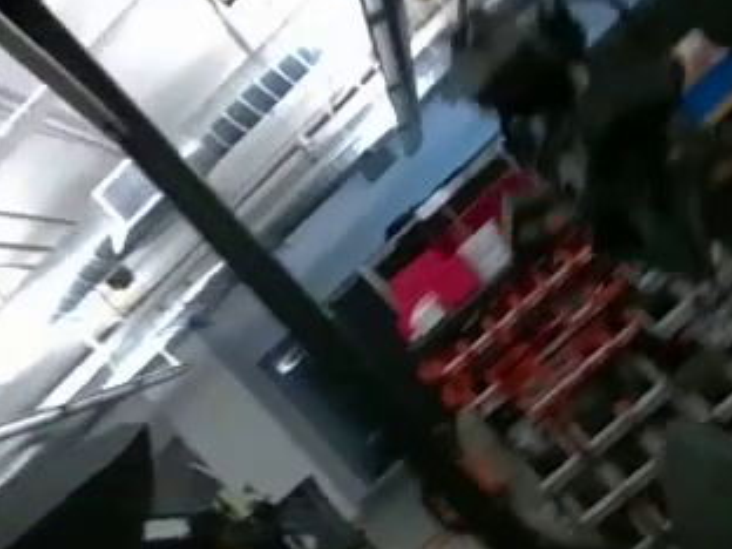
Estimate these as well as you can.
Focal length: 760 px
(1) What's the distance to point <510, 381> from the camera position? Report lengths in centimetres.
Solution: About 239.1 centimetres.
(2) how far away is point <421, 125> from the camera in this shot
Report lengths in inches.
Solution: About 197.0 inches from the camera.
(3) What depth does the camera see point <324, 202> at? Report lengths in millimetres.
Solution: It's about 5155 millimetres away.
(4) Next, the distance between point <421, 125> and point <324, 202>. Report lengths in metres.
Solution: About 0.808 metres apart.
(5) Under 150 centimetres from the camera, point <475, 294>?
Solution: No
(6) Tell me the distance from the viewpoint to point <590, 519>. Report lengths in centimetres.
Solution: Estimated at 222.6 centimetres.
